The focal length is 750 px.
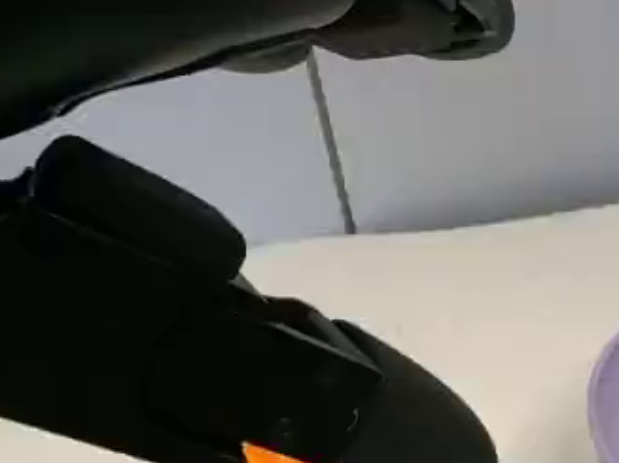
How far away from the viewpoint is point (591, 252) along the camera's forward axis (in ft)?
1.483

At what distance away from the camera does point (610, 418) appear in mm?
266

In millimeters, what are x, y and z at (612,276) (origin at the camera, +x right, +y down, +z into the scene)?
(174, 26, 418)

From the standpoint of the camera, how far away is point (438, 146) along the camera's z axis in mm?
534

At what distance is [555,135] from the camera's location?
51.2 centimetres

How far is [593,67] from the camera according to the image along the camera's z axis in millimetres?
487

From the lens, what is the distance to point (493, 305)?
41.9cm

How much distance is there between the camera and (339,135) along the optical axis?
54.7cm

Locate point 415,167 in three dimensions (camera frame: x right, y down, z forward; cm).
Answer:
(7.8, -4.8, 54.4)

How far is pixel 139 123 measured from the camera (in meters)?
0.575

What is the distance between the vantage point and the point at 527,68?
497 millimetres

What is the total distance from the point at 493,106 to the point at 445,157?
0.167 feet

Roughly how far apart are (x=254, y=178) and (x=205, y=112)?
0.203 feet

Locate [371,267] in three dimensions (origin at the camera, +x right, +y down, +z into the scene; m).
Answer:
(0.043, 0.024, 0.510)

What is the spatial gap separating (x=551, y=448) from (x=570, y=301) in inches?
4.94

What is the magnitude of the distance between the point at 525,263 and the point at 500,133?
10.8 cm
